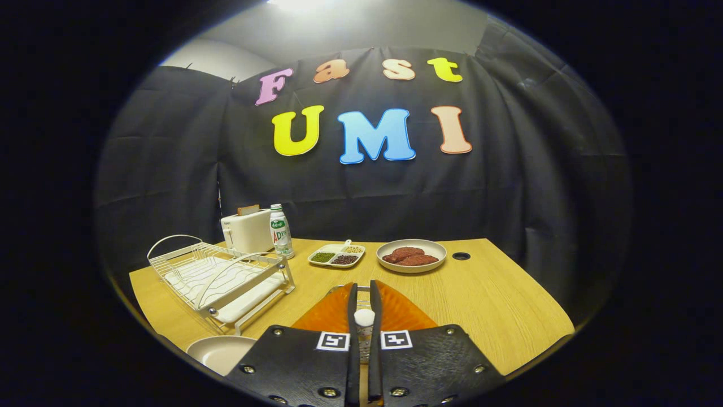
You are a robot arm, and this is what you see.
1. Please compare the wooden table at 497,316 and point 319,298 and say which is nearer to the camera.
The wooden table at 497,316.
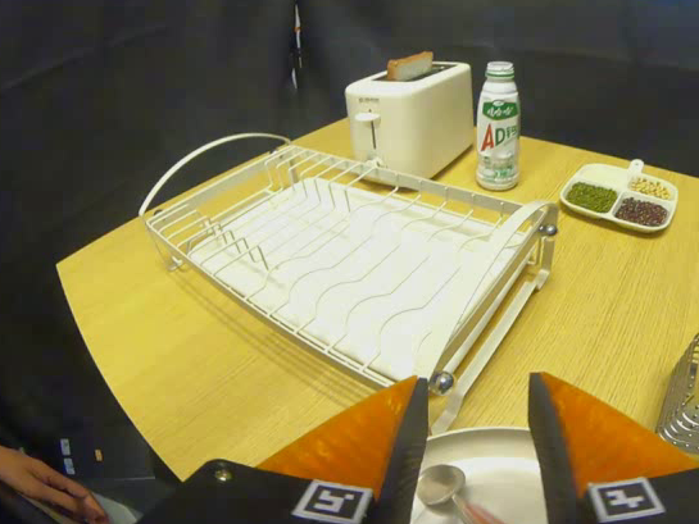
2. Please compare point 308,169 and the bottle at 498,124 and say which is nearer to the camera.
The bottle at 498,124.
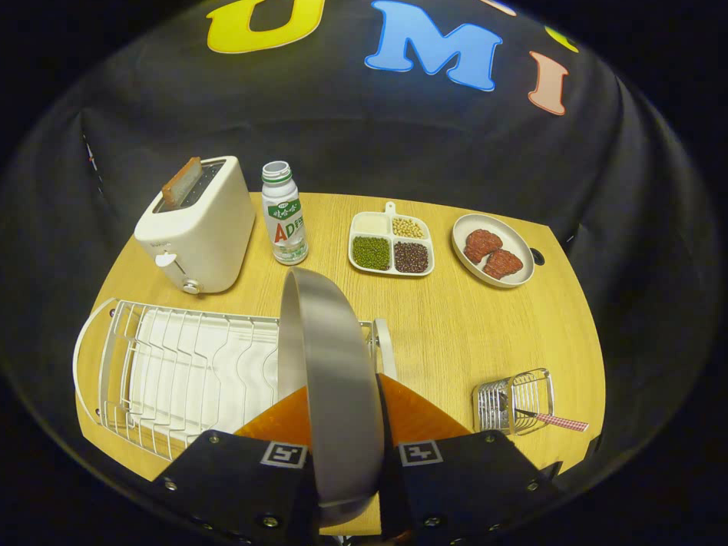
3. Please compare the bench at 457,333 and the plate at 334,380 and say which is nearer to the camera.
The plate.
